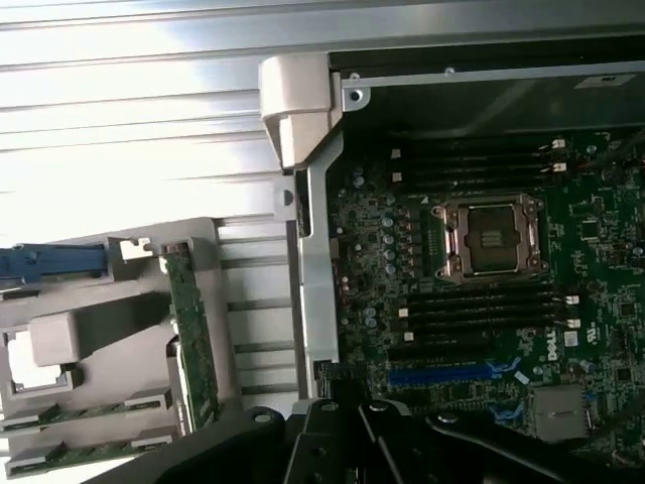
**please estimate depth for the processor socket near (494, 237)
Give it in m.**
It's about 0.352 m away.

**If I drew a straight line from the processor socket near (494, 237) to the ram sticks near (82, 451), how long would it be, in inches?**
The distance is about 16.5 in.

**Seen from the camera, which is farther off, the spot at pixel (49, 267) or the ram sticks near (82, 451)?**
The ram sticks near (82, 451) is further.

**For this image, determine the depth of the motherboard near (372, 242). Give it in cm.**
I'd say 35.4 cm.

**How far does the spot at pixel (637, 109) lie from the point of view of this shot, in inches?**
Roughly 12.2 in from the viewpoint.

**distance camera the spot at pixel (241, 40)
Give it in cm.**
Somewhere near 36.9 cm.

